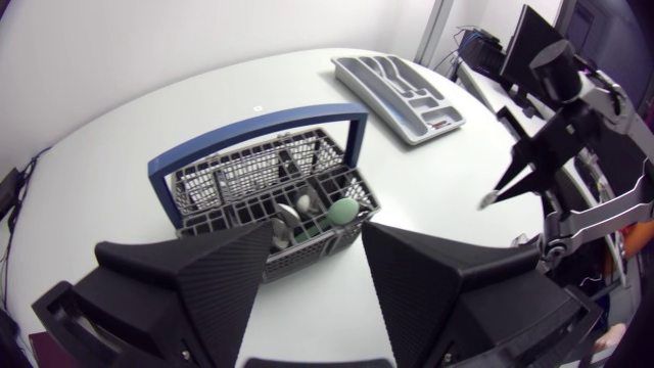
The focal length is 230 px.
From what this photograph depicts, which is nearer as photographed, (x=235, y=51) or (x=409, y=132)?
(x=409, y=132)

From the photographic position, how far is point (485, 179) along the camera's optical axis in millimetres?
482

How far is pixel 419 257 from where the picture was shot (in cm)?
6.0

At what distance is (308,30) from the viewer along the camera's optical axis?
739 mm

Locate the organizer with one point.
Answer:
(398, 92)

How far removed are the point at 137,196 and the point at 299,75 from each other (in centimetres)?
53.9

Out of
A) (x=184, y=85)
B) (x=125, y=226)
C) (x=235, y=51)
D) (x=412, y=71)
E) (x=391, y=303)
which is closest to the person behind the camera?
(x=391, y=303)

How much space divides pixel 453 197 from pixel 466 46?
1.17 meters

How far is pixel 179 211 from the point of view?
208 millimetres

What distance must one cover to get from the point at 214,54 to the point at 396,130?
578 mm

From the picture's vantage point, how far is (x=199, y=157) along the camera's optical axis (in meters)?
0.16

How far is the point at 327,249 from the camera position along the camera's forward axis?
0.993ft

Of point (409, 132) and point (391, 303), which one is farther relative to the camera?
point (409, 132)

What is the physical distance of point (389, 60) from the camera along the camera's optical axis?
0.70 m

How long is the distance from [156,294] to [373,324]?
0.32 m

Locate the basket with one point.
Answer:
(255,179)

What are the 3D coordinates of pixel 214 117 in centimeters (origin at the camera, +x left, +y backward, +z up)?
(24.1, -49.3, 11.6)

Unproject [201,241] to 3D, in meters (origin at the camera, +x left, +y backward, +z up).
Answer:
(0.038, -0.067, -0.025)

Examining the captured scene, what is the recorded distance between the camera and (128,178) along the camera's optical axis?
1.165ft
